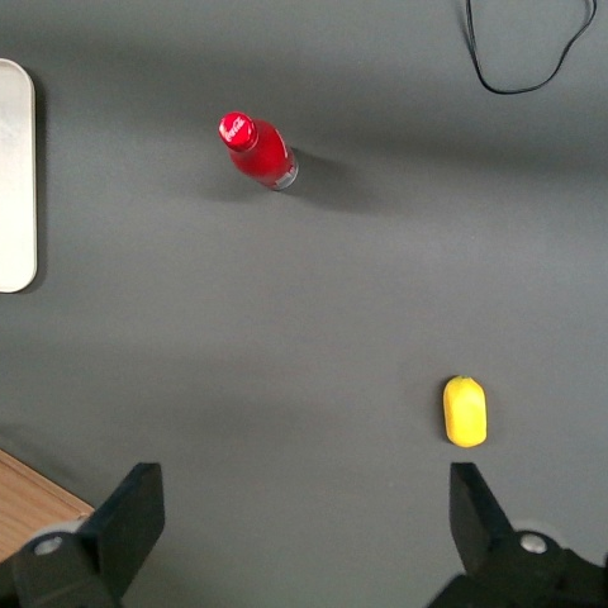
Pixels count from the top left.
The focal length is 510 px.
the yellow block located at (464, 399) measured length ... 7.8 centimetres
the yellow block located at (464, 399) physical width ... 4.2 centimetres
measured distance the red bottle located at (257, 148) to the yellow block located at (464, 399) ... 34.3 centimetres
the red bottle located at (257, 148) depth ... 40.9 centimetres
